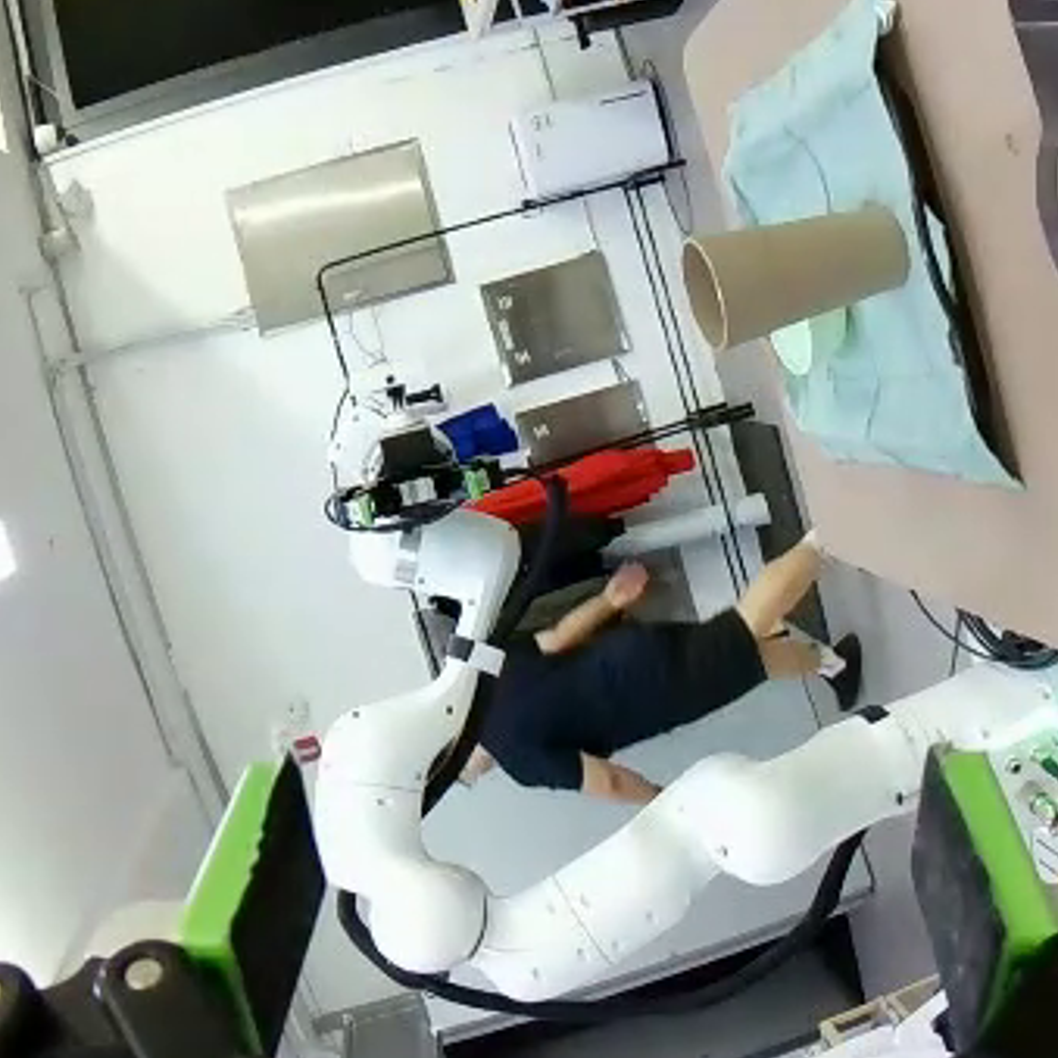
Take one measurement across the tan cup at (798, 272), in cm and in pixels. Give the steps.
True size ≈ 6.8 cm
Opposite edges: (787, 225), (809, 316)
Size in pixels = sqrt((809 - 787)^2 + (316 - 225)^2) = 94 px
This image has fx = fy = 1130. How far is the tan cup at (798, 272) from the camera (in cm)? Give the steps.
Depth = focal length * true size / size in pixels = 1130 * 6.8 / 94 = 81.7 cm
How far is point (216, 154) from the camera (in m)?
4.129
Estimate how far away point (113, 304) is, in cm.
411.8
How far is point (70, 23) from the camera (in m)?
4.026
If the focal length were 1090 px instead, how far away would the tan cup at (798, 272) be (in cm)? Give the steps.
Depth = focal length * true size / size in pixels = 1090 * 6.8 / 94 = 78.9 cm
